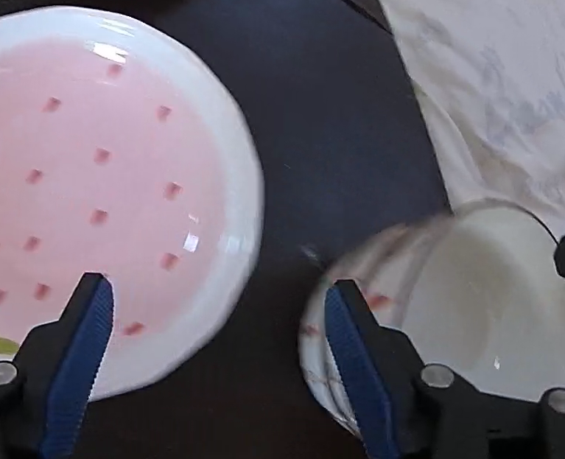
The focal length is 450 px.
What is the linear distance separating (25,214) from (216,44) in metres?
0.155

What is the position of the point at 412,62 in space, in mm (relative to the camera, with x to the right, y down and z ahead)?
(101, -122, 317)

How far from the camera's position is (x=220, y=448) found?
0.743ft

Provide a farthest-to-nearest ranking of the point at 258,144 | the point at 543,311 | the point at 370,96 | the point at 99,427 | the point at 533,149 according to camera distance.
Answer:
the point at 533,149, the point at 370,96, the point at 258,144, the point at 99,427, the point at 543,311

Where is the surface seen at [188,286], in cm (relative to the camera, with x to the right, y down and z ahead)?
(-4.5, 2.9, 21.9)

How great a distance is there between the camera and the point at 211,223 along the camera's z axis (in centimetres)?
23.0

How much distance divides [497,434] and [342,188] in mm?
216

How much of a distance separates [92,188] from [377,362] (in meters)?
0.184

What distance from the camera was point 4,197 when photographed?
203mm

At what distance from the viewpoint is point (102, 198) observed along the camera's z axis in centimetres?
22.3

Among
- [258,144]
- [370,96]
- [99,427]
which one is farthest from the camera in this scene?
[370,96]

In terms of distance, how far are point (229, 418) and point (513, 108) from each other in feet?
1.006

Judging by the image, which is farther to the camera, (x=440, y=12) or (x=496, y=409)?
(x=440, y=12)

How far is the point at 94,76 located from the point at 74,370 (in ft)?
0.631

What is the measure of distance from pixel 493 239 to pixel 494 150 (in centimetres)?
17.0

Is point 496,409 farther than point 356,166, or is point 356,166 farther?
point 356,166

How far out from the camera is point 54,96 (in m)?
0.219

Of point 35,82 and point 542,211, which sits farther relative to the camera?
point 542,211

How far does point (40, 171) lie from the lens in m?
0.213

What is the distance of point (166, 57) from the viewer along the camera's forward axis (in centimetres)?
22.5

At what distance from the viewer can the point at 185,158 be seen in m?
0.238

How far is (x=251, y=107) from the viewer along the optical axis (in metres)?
0.266

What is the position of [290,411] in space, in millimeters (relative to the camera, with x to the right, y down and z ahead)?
(7, 103, 243)
